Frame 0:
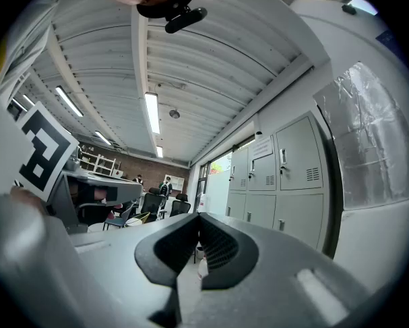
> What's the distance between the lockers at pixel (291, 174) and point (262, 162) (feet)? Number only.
0.9
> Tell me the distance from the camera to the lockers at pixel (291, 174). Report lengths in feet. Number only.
1.7
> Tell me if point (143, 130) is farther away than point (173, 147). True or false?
False.
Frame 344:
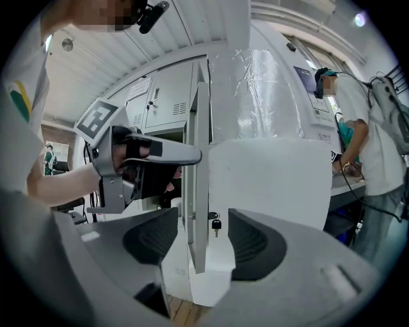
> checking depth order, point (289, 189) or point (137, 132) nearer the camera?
point (137, 132)
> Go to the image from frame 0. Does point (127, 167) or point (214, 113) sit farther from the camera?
point (127, 167)
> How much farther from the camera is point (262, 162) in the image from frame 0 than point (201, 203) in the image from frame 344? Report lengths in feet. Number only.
2.0
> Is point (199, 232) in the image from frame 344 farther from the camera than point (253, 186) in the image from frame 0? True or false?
False.
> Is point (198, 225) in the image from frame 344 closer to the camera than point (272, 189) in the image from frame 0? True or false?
True.
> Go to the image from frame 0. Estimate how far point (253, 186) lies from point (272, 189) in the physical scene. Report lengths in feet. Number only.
0.6
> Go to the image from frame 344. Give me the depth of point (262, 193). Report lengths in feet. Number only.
0.9
